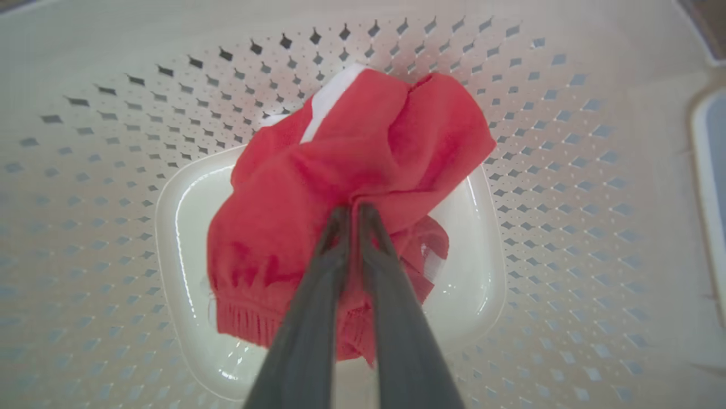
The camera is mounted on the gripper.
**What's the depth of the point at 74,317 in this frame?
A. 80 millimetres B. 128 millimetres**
B. 128 millimetres

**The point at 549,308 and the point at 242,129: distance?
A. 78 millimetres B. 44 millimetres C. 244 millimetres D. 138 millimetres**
C. 244 millimetres

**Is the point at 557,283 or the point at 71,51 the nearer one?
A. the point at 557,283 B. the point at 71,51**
B. the point at 71,51

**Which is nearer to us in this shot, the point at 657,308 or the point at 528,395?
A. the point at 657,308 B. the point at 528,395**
A. the point at 657,308

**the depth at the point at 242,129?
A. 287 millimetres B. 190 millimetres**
B. 190 millimetres

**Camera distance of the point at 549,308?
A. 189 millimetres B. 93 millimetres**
A. 189 millimetres

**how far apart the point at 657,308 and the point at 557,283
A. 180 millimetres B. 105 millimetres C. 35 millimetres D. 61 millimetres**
D. 61 millimetres

